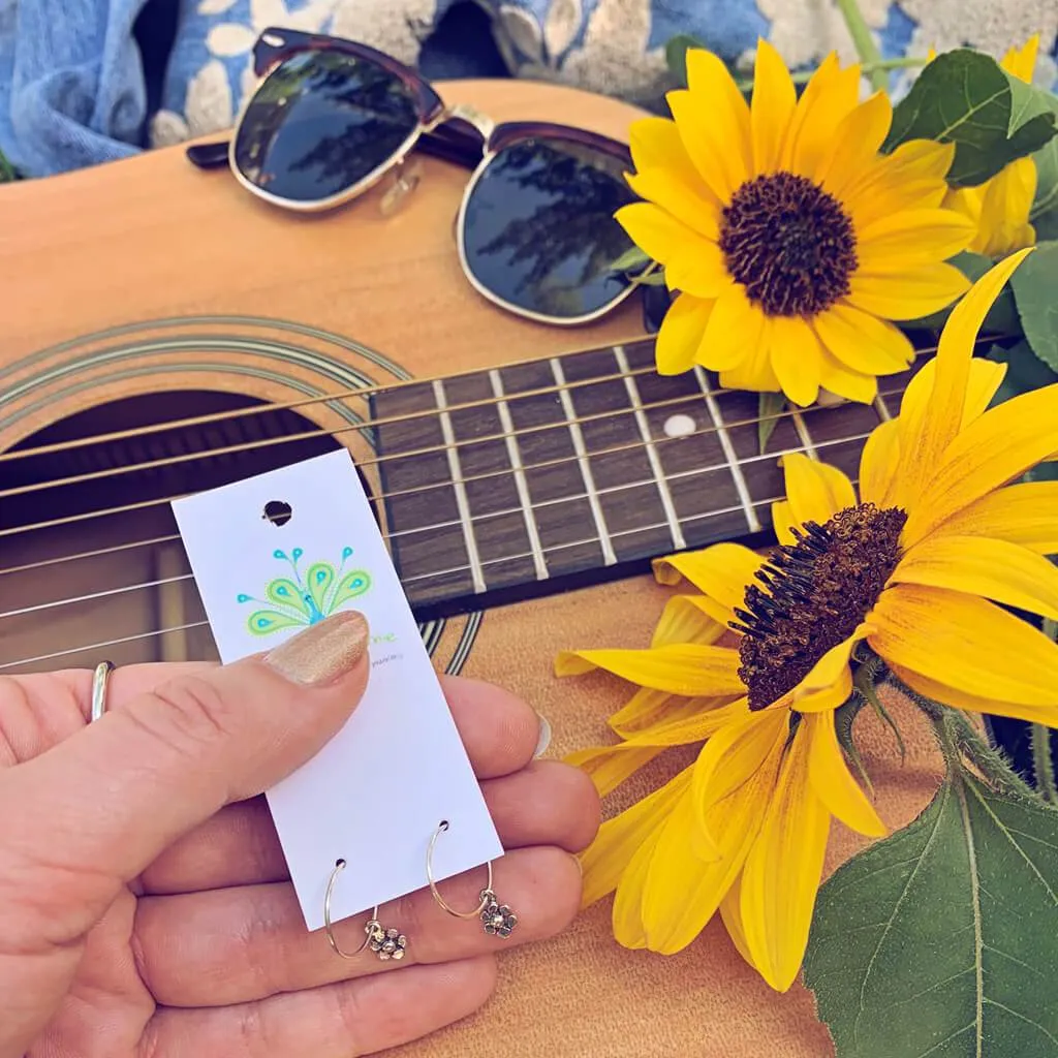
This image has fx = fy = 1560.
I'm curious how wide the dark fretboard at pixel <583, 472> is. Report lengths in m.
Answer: 0.051 m
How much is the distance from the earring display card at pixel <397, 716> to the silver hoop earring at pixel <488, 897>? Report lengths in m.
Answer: 0.040 m
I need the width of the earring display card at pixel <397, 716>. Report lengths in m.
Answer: 0.039 m
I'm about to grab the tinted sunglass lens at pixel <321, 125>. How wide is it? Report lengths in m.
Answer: 0.049 m
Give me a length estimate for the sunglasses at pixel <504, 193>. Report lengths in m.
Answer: 0.116 m
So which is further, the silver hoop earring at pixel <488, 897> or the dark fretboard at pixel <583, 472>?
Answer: The dark fretboard
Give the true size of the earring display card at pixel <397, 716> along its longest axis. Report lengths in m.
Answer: 0.086 m
